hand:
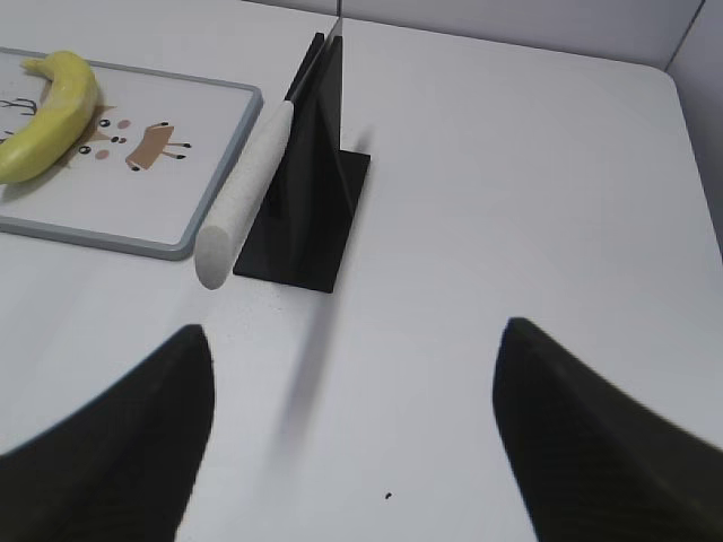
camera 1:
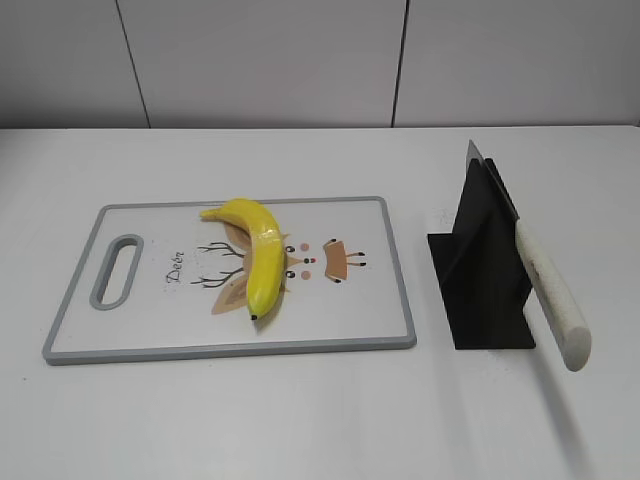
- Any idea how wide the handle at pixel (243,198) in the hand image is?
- Around 2.0 centimetres.
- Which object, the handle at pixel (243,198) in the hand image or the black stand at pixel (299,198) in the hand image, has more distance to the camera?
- The black stand.
